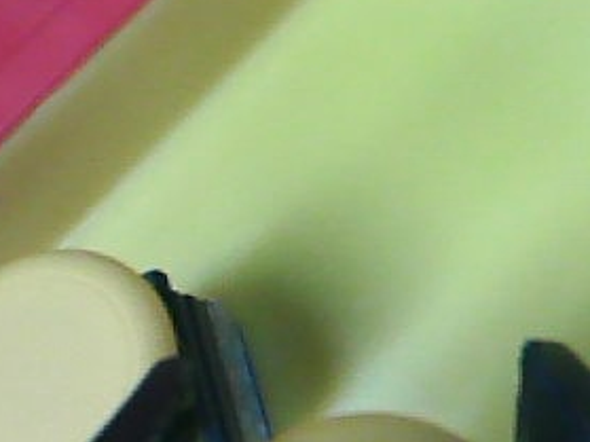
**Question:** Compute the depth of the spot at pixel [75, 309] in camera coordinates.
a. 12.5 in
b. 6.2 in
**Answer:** b

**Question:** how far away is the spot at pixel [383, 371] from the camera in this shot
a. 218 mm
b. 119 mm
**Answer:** a

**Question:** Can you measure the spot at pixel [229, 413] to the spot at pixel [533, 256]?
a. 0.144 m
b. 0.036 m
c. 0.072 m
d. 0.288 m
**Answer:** c

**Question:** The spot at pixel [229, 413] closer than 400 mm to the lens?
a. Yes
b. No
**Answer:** a

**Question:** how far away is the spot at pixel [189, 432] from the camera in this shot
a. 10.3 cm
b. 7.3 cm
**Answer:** a

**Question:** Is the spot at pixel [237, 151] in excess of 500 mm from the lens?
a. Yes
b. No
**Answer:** b

